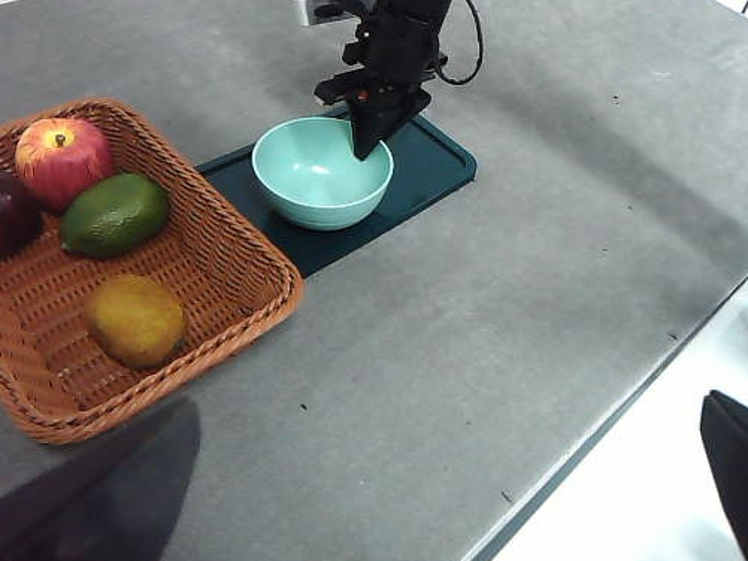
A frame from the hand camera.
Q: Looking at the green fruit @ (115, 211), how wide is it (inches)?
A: 2.2 in
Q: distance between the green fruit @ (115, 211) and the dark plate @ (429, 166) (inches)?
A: 11.7 in
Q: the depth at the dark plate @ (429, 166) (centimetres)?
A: 69.7 cm
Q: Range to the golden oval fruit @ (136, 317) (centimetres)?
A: 46.2 cm
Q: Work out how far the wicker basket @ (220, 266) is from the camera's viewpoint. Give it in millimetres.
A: 537 mm
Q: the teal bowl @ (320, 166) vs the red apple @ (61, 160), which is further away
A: The teal bowl
